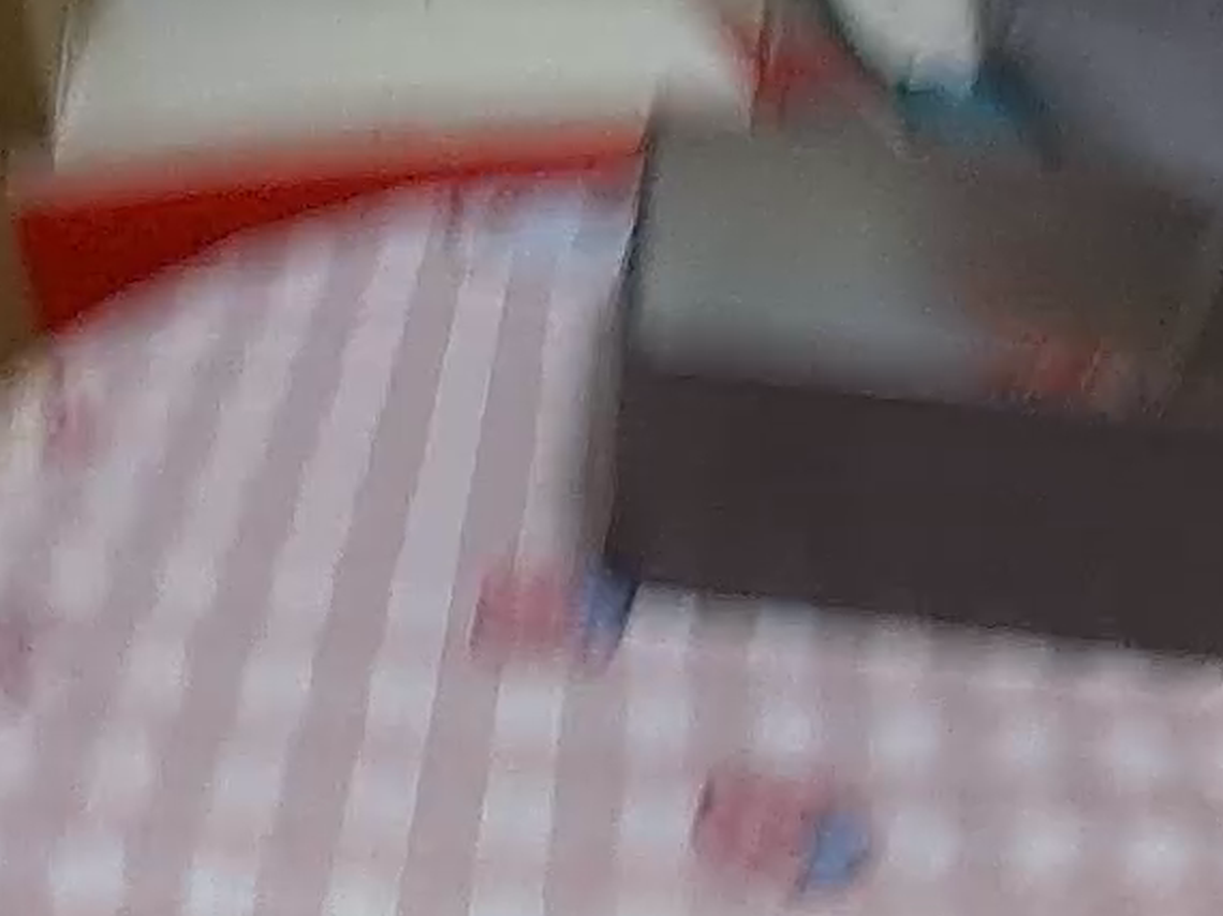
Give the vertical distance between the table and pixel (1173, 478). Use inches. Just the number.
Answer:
2.0
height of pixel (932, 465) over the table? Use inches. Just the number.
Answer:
1.8
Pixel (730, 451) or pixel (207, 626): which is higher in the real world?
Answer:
pixel (730, 451)
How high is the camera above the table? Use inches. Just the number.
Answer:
7.7
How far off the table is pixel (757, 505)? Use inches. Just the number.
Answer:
1.2
